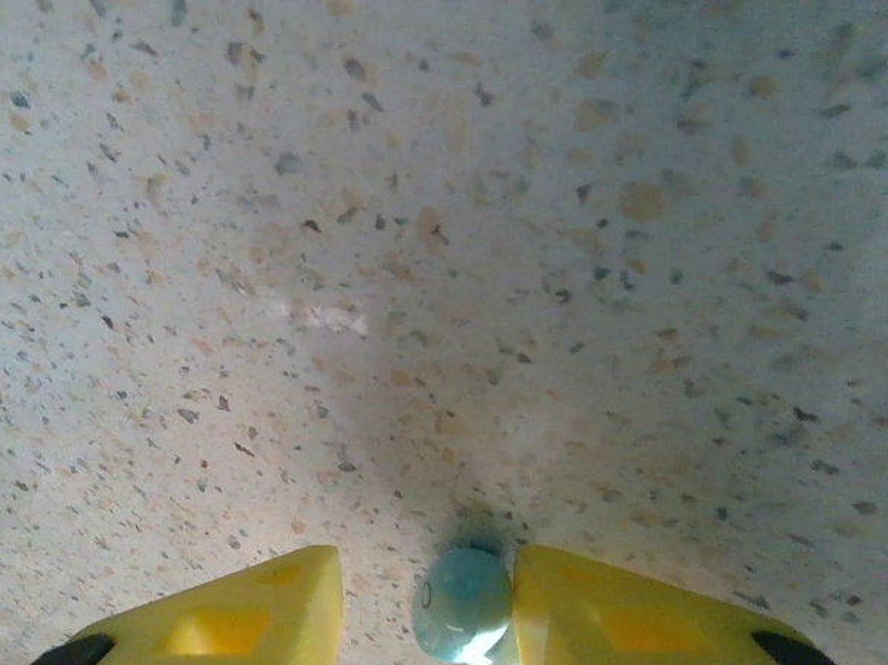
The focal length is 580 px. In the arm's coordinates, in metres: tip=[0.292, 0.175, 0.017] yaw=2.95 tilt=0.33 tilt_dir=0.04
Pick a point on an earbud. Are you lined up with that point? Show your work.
Earbud: at (462, 605)
Spot straight below the gripper: (429, 567)
Gap right in the picture ≈ 0.006 m
Gap up in the picture ≈ -0.002 m
Picture right, in the arm's axes = (cos(yaw), sin(yaw)) = (cos(2.95), sin(2.95)) = (-0.982, 0.190)
Picture up, in the arm's axes = (-sin(yaw), cos(yaw)) = (-0.190, -0.982)
Move = gap right × picture right + gap up × picture up = 0.006 × (-0.982, 0.190) + (-0.002) × (-0.190, -0.982) = (-0.006, 0.003) m
Target = tip + move = (0.292, 0.175) + (-0.006, 0.003) = (0.286, 0.178) m
Distance to move = √((-0.006)² + 0.003²) = 0.007 m
Lined up (within 0.02 m)? 0.007 < 0.02, so yes
